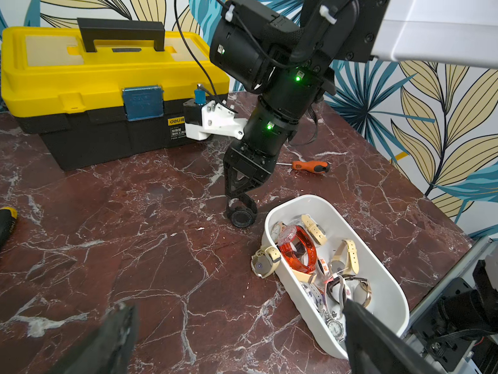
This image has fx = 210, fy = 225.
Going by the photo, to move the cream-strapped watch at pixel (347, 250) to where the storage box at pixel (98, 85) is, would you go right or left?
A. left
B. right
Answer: A
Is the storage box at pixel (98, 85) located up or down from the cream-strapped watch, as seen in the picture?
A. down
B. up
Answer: B
